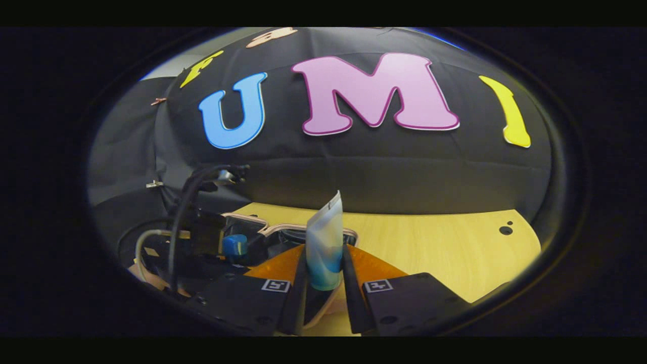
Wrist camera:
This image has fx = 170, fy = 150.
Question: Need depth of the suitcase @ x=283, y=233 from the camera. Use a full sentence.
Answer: In camera coordinates, the suitcase @ x=283, y=233 has a depth of 40.0 cm.

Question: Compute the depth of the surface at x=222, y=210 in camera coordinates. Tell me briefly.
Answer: The surface at x=222, y=210 is at a depth of 64.4 cm.

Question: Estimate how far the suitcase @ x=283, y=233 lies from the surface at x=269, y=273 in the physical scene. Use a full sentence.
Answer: The distance from the surface at x=269, y=273 to the suitcase @ x=283, y=233 is 33.6 cm.

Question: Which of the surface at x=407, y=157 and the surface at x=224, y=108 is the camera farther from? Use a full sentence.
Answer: Comparing how far the surface at x=407, y=157 and the surface at x=224, y=108 are from the camera, the farther is the surface at x=224, y=108.

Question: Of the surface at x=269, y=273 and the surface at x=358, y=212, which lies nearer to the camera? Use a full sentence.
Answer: Looking at the surface at x=269, y=273 and the surface at x=358, y=212, what sits nearer the lens is the surface at x=269, y=273.

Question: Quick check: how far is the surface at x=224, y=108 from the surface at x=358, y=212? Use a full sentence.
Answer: The distance from the surface at x=224, y=108 to the surface at x=358, y=212 is 59.9 cm.

